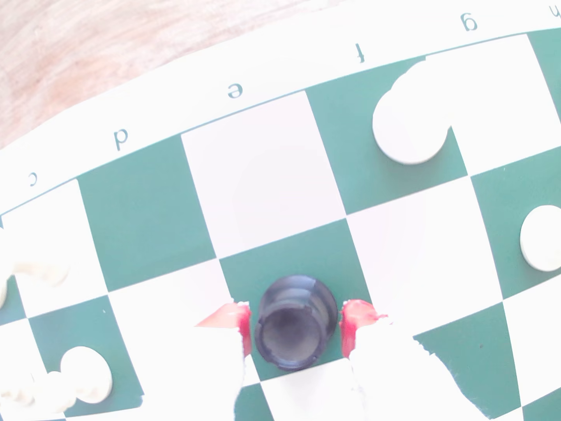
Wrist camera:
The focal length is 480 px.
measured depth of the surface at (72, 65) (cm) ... 14.0
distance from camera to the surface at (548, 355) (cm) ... 12.3
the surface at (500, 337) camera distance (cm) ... 12.5
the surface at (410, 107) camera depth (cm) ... 12.4
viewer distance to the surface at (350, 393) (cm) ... 12.9
